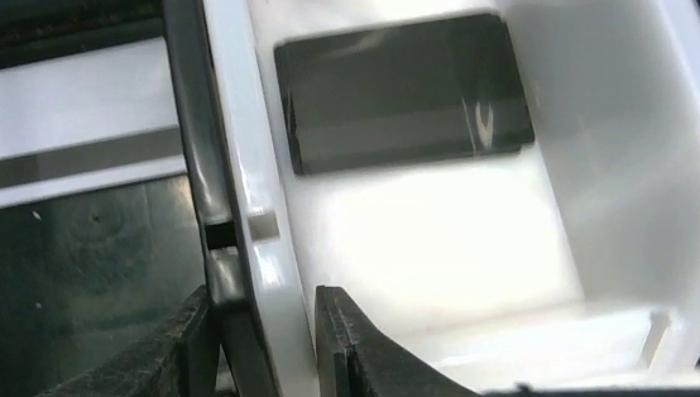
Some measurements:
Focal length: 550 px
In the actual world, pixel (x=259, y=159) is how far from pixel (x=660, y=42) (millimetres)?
106 mm.
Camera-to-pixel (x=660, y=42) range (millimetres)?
148 mm.
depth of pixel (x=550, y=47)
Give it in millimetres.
199 mm.
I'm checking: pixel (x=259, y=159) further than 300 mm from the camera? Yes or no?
No.
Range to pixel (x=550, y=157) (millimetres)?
212 mm.
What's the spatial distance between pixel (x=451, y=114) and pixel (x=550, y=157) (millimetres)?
39 mm.
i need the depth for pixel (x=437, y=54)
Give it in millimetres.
221 mm.
